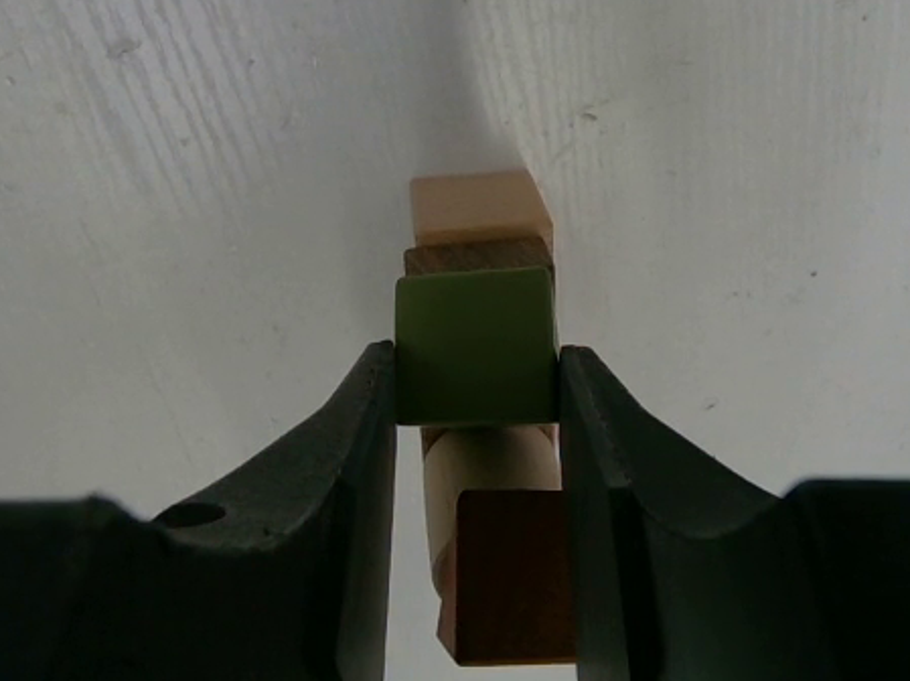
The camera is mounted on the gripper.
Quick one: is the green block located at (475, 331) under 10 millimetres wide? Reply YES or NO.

NO

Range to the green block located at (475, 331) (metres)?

0.145 metres

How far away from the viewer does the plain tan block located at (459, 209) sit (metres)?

0.181 metres

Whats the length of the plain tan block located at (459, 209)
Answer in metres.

0.030 metres

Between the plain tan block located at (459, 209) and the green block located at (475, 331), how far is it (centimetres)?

4.3 centimetres

